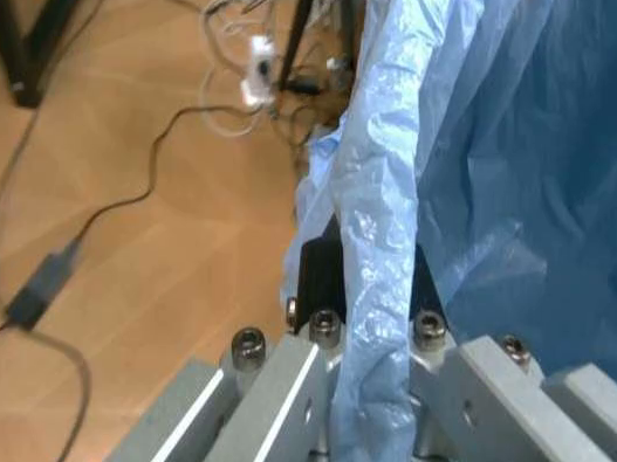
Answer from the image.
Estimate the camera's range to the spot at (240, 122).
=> The camera is separated from the spot at (240, 122) by 1.27 m.
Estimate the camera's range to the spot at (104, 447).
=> The camera is separated from the spot at (104, 447) by 0.76 m.
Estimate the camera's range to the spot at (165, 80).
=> The camera is separated from the spot at (165, 80) by 1.28 m.
